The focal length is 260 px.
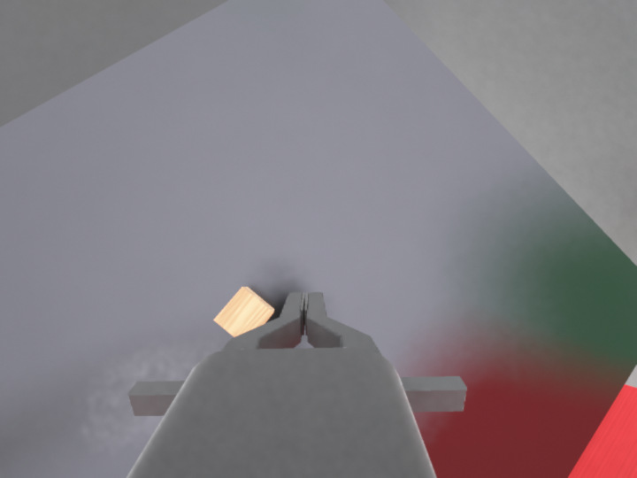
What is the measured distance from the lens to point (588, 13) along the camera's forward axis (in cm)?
138.5

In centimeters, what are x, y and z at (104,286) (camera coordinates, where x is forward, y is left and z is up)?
(21.3, 17.3, -3.8)

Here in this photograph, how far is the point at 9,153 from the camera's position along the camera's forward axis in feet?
0.722

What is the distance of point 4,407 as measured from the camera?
190 millimetres

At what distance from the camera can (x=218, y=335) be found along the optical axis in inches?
8.61

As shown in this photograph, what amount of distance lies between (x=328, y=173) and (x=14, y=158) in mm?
266

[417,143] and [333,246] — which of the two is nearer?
[333,246]

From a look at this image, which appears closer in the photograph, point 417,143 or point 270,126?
point 270,126

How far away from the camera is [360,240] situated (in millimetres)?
251

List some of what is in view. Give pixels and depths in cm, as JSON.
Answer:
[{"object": "block", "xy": [244, 312], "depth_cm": 19.6}]

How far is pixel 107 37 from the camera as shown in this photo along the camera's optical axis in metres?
0.984

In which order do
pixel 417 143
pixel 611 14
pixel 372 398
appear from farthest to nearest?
1. pixel 611 14
2. pixel 417 143
3. pixel 372 398

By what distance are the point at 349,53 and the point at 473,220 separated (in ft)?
0.730

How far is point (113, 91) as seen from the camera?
242mm

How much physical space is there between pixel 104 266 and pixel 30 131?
5.34 inches

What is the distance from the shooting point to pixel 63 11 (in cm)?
97.7

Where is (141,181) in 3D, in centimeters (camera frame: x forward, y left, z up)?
(23.1, 15.6, 5.1)

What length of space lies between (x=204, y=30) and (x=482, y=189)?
33.0 cm
